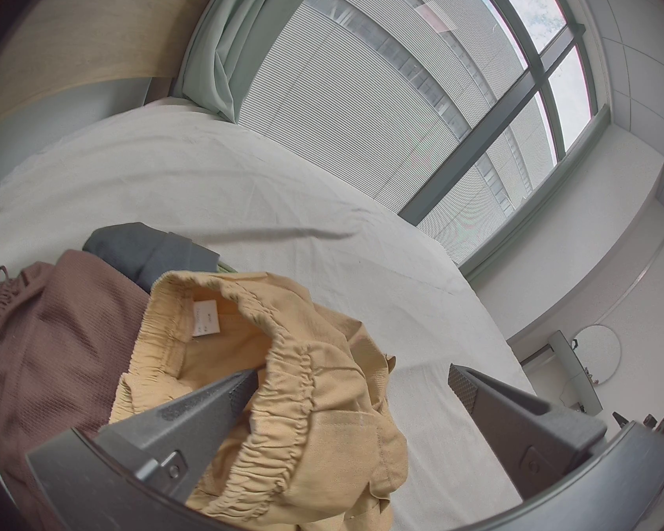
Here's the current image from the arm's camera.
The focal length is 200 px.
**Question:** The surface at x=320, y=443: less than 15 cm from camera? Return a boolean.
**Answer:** True

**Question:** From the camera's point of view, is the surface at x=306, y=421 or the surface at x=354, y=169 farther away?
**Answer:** The surface at x=354, y=169.

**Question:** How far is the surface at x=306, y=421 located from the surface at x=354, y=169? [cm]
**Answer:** 125.5 cm.

